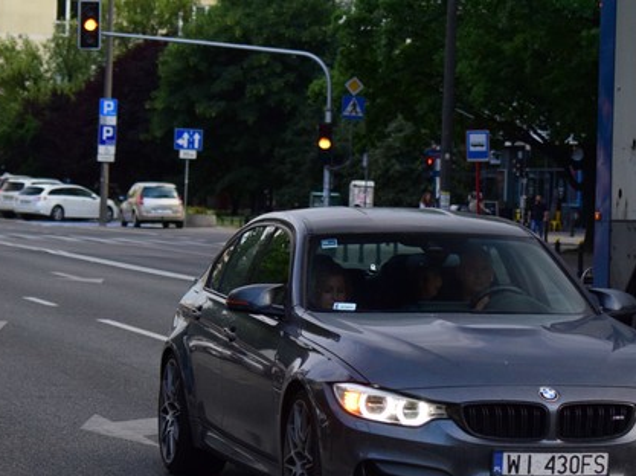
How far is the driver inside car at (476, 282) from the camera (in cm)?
1053.1
